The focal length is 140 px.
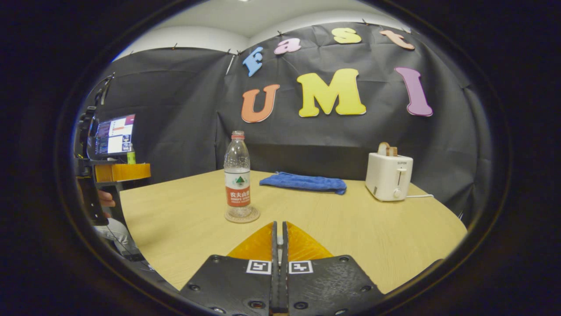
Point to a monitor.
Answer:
(115, 139)

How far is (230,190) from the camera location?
28.5 cm

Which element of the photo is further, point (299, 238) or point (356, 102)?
point (356, 102)

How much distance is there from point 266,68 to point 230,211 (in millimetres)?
1101

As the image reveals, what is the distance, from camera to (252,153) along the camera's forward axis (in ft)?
2.941

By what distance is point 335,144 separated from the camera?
0.626 meters

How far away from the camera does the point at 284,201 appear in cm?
41.6

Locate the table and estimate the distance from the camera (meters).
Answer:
(350,228), 0.243 meters

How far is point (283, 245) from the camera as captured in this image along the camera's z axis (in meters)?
0.095

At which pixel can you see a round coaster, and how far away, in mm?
(252,217), 308 mm

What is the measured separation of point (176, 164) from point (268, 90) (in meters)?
0.939

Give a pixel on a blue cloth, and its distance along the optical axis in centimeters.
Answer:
[303, 181], 55.0 centimeters

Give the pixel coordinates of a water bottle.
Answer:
(237, 173)

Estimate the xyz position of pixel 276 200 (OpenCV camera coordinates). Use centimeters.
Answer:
(-1.7, 13.8, 42.0)

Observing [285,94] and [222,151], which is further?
[222,151]

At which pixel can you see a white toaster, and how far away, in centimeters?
(388, 176), 32.9 centimeters

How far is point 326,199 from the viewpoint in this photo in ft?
1.374

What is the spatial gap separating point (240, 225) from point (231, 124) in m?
0.911

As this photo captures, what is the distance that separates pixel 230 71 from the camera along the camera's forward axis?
103.2 cm

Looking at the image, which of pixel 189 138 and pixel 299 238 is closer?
pixel 299 238

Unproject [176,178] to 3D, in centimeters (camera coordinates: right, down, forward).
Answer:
(-84.0, 15.2, 86.5)

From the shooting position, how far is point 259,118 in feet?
2.842

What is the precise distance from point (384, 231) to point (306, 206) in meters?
0.231
